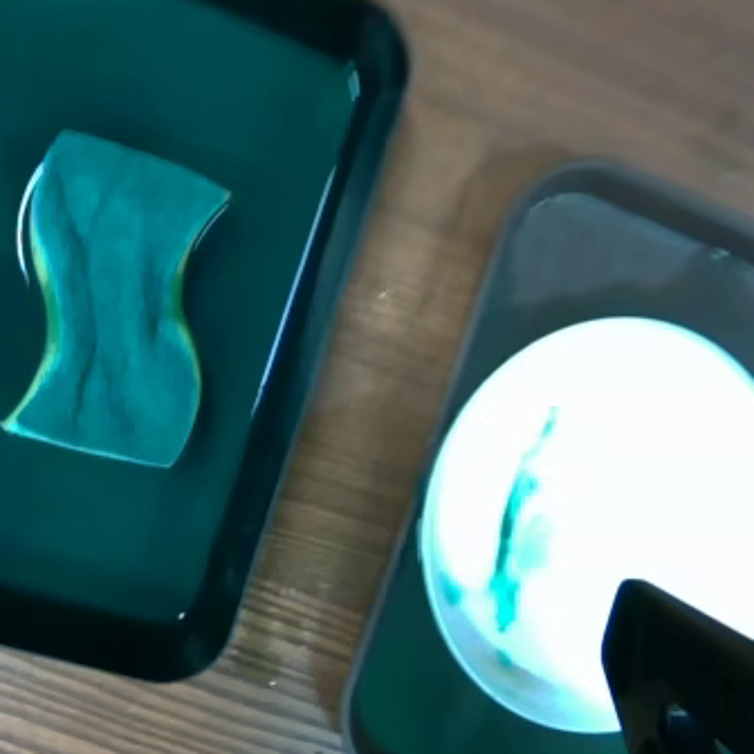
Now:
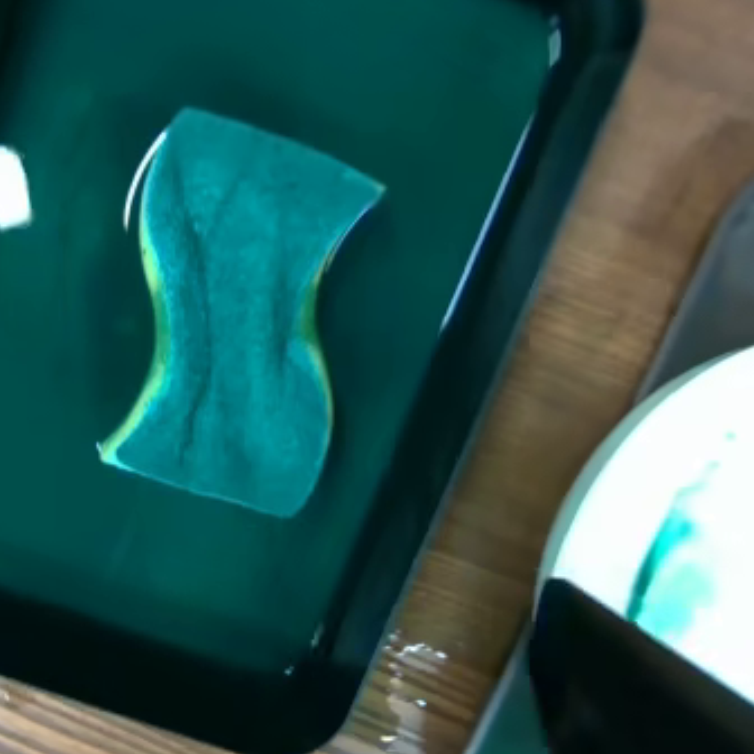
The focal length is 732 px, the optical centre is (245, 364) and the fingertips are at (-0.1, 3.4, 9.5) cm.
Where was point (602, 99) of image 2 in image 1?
[386, 123]
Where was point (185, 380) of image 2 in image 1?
[74, 353]
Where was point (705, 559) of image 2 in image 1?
[550, 509]
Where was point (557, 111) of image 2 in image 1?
[359, 133]
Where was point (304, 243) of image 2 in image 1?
[166, 238]
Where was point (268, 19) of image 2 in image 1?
[129, 62]
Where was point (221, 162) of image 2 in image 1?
[95, 173]
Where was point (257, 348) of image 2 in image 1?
[132, 323]
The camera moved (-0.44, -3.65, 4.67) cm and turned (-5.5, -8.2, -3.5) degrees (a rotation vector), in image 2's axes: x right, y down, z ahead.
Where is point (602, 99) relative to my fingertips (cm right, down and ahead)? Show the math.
Same point in image 1: (386, 123)
Lens distortion: small
Corrected for the turn = (386, 123) rotated by (5.5, 8.2, 3.5) degrees = (524, 44)
Parallax in x = 524 - 602 = -78 px
Pixels from centre = 524 - 245 = 279 px
Depth = (focal length * move right - pixels from centre * move ahead) / parallax = (732 * (-0.44) - 279 * 4.67) / (-78) = (-322.08 - 1302.93) / (-78) = -1625.01 / (-78) = 20.8 cm
Right of the camera: about 10.3 cm
Down from the camera: about -7.6 cm
From the fingertips = (right, down, depth) - fingertips = (10.3, -7.6, 20.8) - (-0.1, 3.4, 9.5) = (10.4, -11.0, 11.3) cm
Between the fingers? no
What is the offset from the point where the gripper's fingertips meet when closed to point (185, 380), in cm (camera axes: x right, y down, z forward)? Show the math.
Same point in image 1: (74, 353)
Lens distortion: small
Corrected for the turn = (74, 353) rotated by (5.5, 8.2, 3.5) degrees = (184, 276)
Parallax in y = 276 - 380 = -104 px
Pixels from centre = 276 - 364 = -88 px
Depth = (focal length * move down - pixels from centre * move ahead) / parallax = (732 * (-3.65) - (-88) * 4.67) / (-104) = (-2671.8 - (-410.96)) / (-104) = -2260.84 / (-104) = 21.7 cm
Right of the camera = (x - centre x) * depth / focal length = (185 - 245) * 21.7 / 732 = -1.8 cm
Down from the camera = (y - centre y) * depth / focal length = (380 - 364) * 21.7 / 732 = 0.5 cm
From the fingertips = (right, down, depth) - fingertips = (-1.8, 0.5, 21.7) - (-0.1, 3.4, 9.5) = (-1.7, -2.9, 12.2) cm
Between the fingers? no
